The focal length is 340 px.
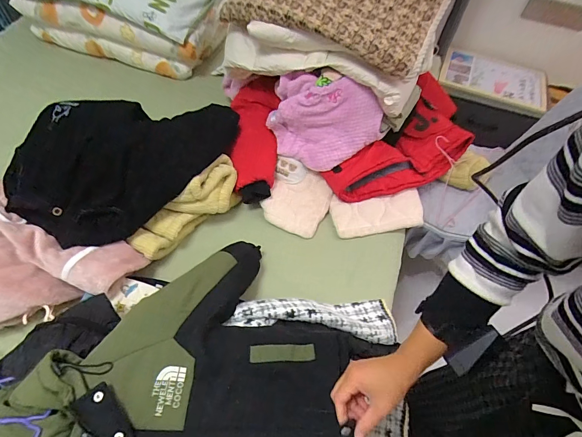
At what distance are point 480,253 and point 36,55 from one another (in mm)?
1648

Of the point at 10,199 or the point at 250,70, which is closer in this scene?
the point at 10,199

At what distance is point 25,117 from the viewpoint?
1128 mm

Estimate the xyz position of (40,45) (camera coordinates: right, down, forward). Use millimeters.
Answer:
(-975, -674, 1322)

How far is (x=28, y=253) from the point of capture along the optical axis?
2.411 feet

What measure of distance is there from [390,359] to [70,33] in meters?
1.503

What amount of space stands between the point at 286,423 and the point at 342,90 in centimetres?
72.1

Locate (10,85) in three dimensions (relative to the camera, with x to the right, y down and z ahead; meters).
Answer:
(-1.031, -0.488, 1.248)

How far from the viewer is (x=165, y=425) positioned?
0.512 metres

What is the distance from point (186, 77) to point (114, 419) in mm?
1134

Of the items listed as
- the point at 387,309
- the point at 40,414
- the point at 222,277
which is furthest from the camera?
the point at 387,309

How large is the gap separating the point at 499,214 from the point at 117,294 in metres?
0.711

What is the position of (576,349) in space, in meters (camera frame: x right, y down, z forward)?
(0.223, 0.103, 0.266)

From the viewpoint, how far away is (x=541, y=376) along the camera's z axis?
1.421 feet

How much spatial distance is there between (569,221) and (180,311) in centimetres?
57.6

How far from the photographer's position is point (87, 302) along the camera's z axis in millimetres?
633

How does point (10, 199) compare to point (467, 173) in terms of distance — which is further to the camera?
point (467, 173)

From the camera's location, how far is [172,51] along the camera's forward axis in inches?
46.24

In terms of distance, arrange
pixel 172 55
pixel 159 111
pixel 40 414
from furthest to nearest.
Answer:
pixel 159 111 > pixel 172 55 > pixel 40 414

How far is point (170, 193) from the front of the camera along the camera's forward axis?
35.63 inches

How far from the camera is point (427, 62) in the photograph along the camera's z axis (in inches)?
32.72

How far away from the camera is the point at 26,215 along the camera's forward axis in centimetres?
76.9

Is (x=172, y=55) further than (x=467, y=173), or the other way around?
(x=172, y=55)
